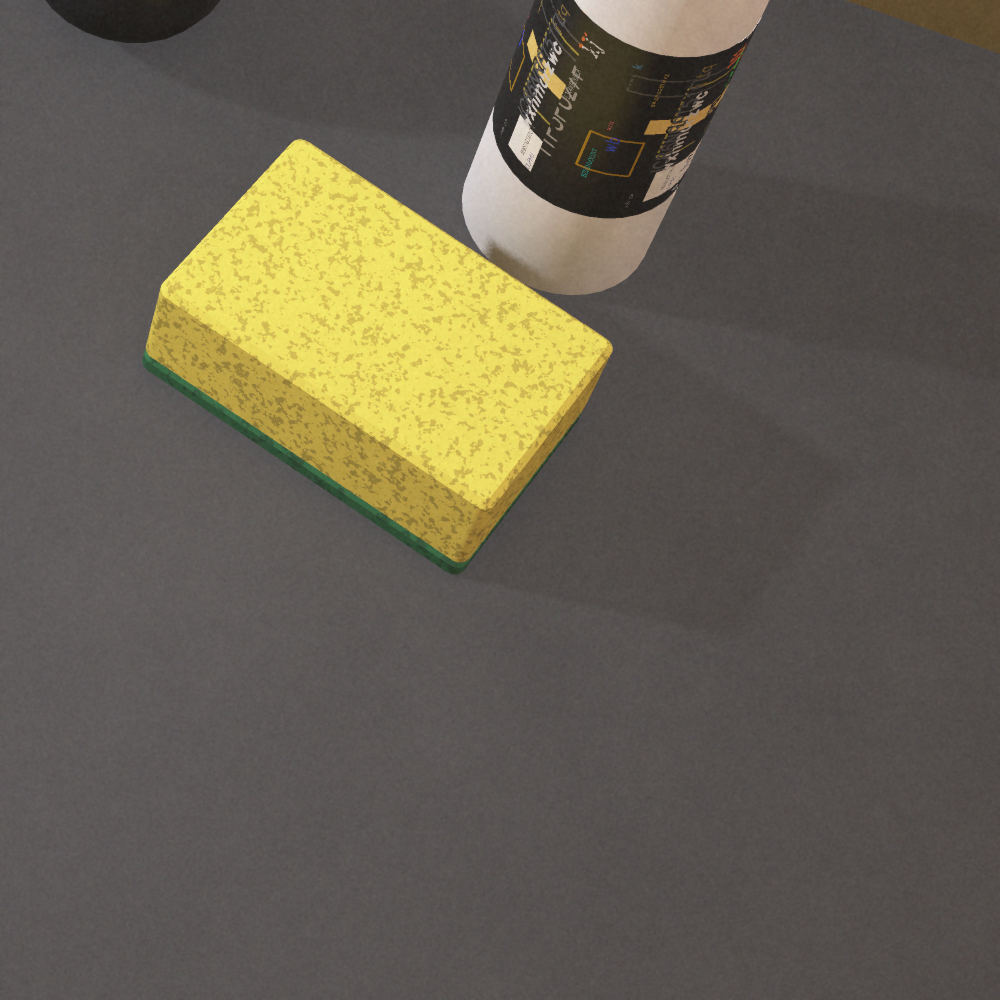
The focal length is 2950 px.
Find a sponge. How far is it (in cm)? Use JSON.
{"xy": [374, 354], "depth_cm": 81.8}
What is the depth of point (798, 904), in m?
0.808
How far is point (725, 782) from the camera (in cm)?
82.2
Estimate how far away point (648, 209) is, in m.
0.867
